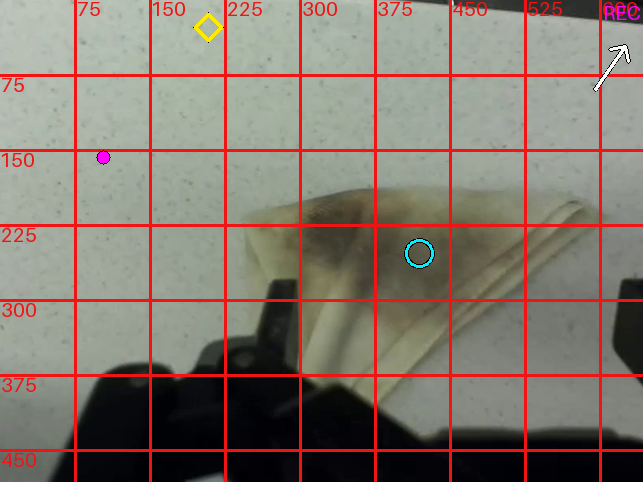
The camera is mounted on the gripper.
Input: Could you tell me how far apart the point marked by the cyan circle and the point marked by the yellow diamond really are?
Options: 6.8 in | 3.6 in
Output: 6.8 in
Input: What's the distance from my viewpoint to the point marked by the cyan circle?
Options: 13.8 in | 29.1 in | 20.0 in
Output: 13.8 in
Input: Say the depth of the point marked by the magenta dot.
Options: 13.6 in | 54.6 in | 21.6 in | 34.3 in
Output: 13.6 in
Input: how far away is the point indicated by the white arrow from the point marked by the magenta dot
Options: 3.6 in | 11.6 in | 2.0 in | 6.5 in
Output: 11.6 in
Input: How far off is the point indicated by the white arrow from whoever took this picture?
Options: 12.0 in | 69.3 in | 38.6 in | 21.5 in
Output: 12.0 in
